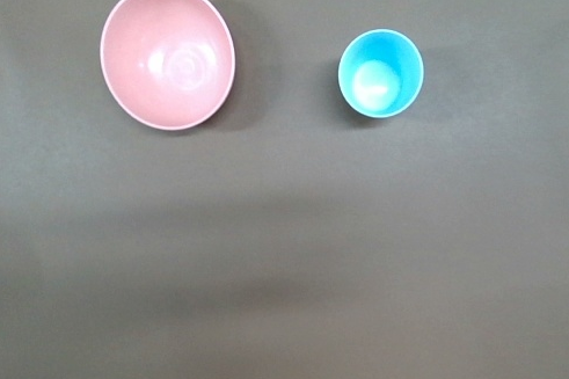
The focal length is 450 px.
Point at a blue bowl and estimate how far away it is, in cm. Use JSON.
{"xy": [381, 70], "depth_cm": 47.8}
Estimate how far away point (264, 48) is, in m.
0.48
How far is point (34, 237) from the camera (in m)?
0.55
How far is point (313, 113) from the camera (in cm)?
49.8
